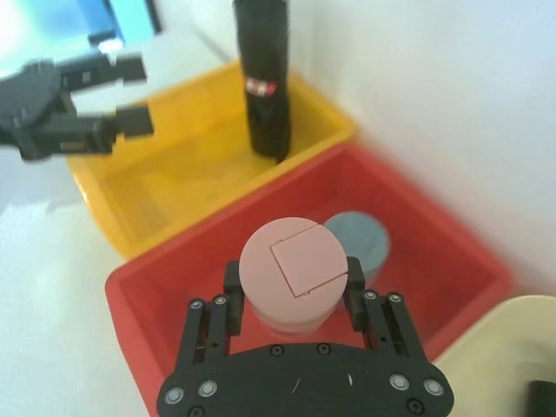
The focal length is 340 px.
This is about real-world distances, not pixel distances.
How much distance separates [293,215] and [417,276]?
0.124 meters

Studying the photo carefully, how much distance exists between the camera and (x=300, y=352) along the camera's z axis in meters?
0.111

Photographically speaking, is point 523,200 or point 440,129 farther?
point 440,129

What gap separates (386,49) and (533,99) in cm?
11.3

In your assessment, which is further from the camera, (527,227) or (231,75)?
(231,75)

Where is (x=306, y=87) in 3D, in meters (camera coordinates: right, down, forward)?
(0.028, -0.129, 0.363)

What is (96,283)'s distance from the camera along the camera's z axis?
31.2 cm

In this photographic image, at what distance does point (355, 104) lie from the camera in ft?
1.069

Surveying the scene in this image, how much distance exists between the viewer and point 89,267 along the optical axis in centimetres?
32.2

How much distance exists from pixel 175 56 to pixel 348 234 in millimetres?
435

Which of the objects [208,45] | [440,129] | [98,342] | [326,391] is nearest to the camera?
[326,391]

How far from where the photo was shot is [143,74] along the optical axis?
0.825 ft

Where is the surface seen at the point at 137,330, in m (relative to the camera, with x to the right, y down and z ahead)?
(-0.092, 0.080, 0.221)

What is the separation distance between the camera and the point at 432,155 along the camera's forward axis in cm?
27.6

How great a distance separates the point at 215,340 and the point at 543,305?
0.218 meters

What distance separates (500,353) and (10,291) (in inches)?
16.65

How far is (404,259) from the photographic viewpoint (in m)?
0.309

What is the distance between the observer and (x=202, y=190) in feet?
1.202

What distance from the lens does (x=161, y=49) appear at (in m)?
0.540

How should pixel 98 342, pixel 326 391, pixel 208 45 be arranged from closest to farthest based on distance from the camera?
pixel 326 391
pixel 98 342
pixel 208 45

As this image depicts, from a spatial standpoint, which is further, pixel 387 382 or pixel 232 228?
pixel 232 228

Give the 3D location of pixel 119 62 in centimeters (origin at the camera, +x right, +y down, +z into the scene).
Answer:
(-11.4, -10.3, 24.1)

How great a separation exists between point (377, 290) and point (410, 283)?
0.030 metres
